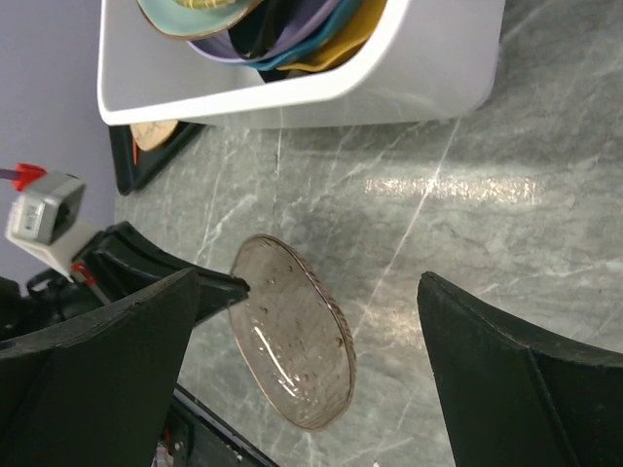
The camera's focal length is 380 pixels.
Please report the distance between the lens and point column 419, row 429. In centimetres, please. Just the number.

32.4

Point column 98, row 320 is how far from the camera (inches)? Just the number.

3.6

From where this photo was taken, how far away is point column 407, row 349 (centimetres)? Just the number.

33.2

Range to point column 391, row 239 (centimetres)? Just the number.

34.2

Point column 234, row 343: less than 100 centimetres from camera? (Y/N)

Y

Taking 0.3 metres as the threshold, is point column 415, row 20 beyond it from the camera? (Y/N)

N

